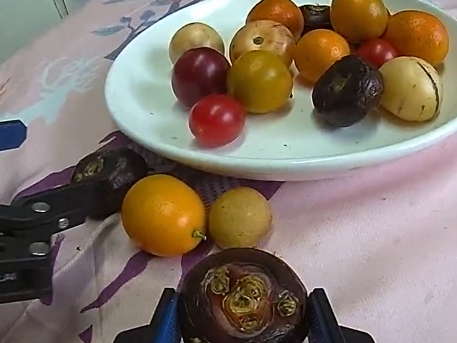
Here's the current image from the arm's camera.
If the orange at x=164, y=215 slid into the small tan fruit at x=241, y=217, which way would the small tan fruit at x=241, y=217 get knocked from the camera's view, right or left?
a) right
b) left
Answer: a
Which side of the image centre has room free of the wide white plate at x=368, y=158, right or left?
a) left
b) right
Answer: a
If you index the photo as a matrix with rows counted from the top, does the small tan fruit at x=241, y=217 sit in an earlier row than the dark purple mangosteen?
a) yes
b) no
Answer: a
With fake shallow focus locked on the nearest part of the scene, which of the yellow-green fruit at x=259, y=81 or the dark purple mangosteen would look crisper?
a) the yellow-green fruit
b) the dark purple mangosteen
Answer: b
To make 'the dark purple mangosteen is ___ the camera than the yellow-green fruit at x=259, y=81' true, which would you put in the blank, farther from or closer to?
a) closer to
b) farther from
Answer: a
